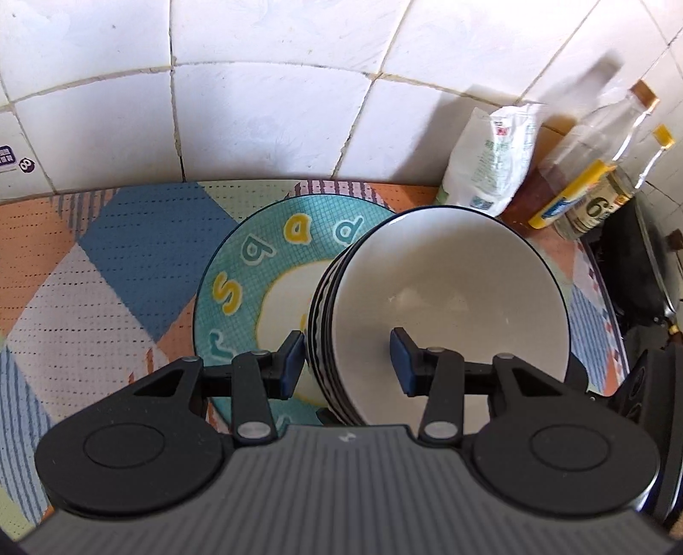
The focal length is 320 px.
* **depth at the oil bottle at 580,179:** 26.2 centimeters
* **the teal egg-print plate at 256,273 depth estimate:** 22.1 centimeters
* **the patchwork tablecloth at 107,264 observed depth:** 22.0 centimeters
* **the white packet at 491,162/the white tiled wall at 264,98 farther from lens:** the white packet
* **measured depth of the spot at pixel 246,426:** 6.2 centimeters
